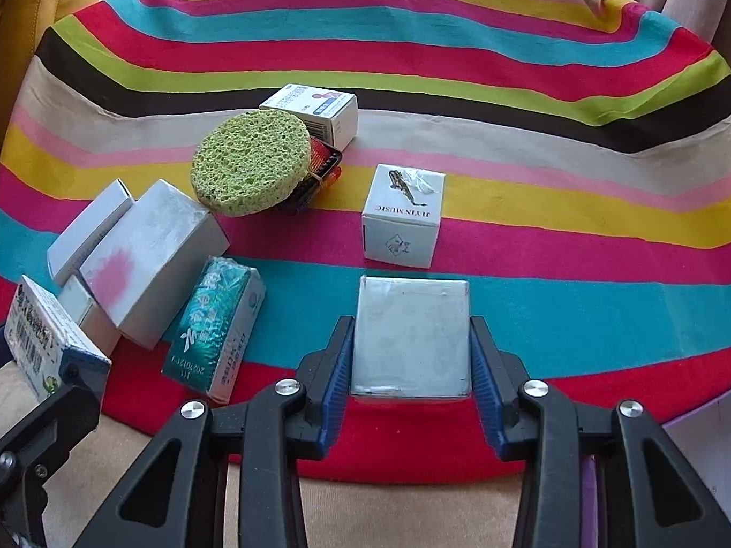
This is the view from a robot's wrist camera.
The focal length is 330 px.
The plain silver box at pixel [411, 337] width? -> Roughly 38 mm.
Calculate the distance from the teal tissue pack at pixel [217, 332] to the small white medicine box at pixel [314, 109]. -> Approximately 161 mm.
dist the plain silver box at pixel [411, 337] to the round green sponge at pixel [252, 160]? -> Around 136 mm, point to point.
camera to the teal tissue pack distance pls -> Depth: 130 mm.
